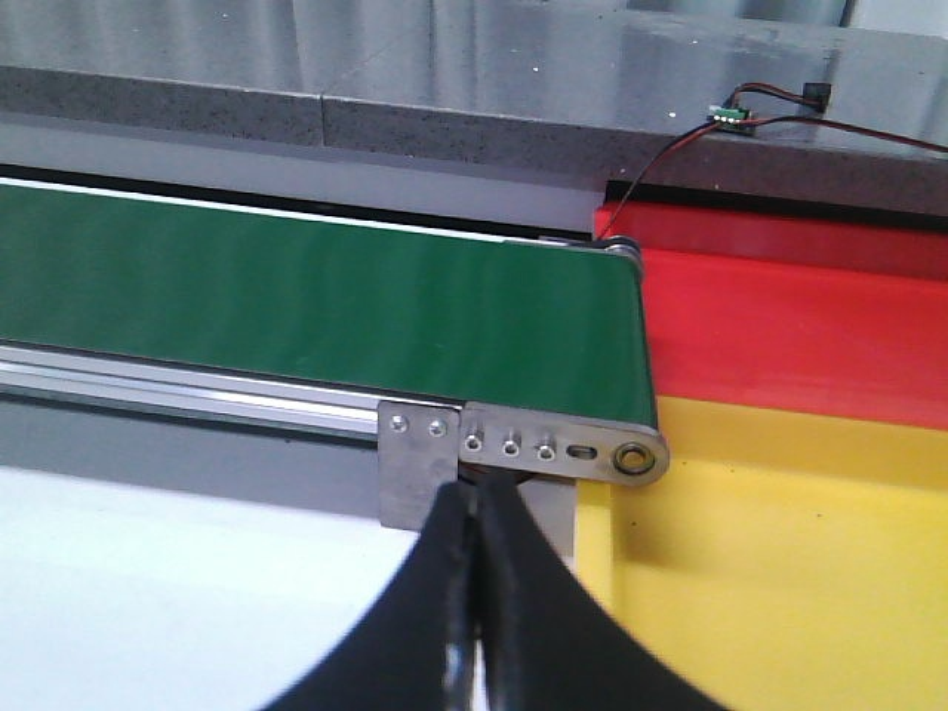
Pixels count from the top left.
Measured along the approach axis, the fingertips are short of the yellow tray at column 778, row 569 by 0.160 m.
To bring the jaws onto the yellow tray vertically in the wrist view, the gripper should travel 0.130 m down.
The lateral shift required before the jaws line up with the yellow tray is 0.127 m right.
